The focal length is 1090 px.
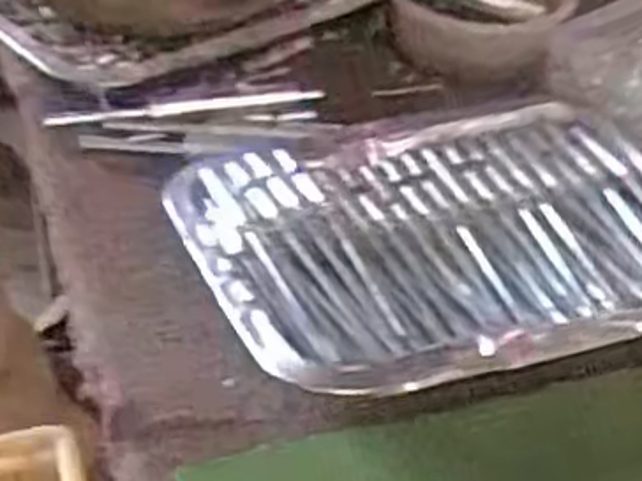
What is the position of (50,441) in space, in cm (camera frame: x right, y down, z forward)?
(-20.6, 15.3, 82.6)

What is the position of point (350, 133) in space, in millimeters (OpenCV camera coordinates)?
(16, -58, 584)

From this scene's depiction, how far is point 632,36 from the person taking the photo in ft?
2.216

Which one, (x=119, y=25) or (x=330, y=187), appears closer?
(x=330, y=187)

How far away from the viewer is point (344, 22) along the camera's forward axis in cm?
68.3

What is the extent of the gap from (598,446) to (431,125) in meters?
0.207

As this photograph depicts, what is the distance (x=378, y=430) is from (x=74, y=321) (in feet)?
0.506

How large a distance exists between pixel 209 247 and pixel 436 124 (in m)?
0.164

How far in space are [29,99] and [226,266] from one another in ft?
0.634

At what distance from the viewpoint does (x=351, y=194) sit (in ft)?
1.788

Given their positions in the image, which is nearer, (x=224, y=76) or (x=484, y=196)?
(x=484, y=196)

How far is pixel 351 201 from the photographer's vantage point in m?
0.542

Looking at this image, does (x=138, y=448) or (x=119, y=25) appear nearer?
(x=138, y=448)

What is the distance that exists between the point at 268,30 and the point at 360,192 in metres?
0.157

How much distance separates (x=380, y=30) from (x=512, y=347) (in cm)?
27.9

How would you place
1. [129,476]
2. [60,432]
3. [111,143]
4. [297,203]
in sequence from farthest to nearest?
[60,432], [111,143], [297,203], [129,476]

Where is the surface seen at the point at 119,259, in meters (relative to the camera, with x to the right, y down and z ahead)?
(-0.098, 0.009, 0.527)

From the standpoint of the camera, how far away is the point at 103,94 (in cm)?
59.5

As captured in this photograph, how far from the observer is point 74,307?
50.8cm

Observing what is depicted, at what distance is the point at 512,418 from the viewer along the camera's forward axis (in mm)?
468

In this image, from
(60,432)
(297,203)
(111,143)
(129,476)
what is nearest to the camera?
(129,476)

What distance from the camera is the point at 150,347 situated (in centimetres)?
49.4

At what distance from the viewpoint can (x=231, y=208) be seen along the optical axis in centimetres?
52.0
